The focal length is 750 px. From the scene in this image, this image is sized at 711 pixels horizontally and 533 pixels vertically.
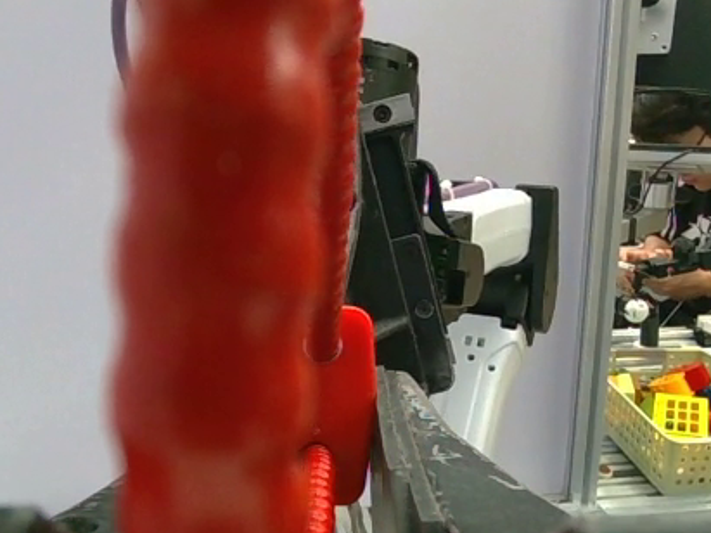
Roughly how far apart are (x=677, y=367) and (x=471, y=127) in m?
0.58

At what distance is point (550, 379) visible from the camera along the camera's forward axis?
865mm

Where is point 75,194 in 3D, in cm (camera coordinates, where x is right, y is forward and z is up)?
(-28.8, 76.0, 7.3)

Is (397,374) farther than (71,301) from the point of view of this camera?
No

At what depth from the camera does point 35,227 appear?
2.500 ft

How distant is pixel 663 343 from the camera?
54.65 inches

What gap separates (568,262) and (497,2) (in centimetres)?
28.8

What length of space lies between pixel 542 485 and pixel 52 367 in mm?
584

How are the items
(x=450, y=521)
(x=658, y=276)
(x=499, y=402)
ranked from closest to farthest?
(x=450, y=521), (x=499, y=402), (x=658, y=276)

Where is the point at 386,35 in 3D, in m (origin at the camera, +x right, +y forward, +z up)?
(0.031, 0.754, 0.231)

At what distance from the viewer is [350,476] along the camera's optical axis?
0.12m

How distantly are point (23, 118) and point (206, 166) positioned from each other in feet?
2.52

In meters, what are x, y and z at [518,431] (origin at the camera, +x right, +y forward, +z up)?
(0.191, 0.874, -0.195)

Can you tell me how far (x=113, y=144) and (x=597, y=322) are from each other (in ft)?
1.84

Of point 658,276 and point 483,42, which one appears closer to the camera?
point 483,42

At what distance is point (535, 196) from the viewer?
22.83 inches

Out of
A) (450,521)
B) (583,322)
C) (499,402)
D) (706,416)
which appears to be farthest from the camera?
(706,416)

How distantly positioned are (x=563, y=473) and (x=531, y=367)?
0.15 metres

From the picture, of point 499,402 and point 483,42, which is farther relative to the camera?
point 483,42

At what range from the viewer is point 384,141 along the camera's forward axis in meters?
0.24

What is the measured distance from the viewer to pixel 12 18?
0.71 metres

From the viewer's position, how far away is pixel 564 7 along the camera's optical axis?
0.78 m

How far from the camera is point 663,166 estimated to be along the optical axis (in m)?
1.03
